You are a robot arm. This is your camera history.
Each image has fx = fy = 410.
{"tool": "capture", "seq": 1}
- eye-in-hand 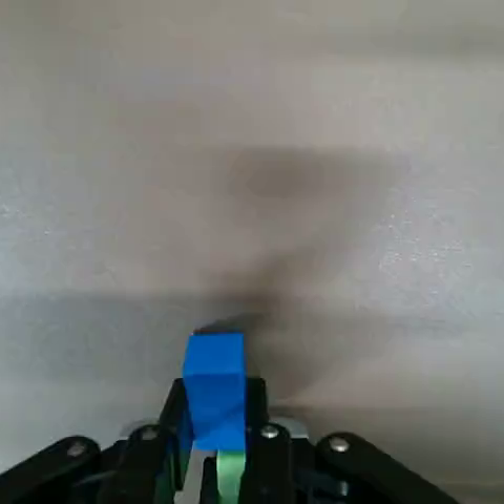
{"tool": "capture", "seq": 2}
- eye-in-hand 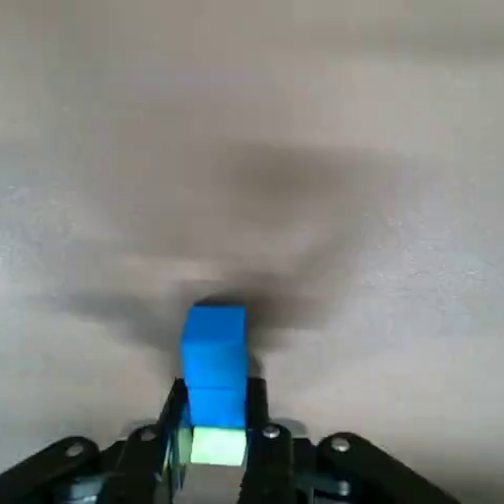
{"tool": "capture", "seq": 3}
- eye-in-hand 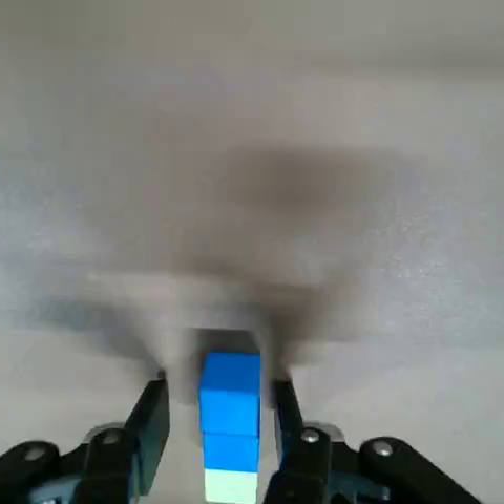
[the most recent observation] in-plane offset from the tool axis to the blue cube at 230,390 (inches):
right 0.2, then up 0.6
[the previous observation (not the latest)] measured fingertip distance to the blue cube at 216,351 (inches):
1.8
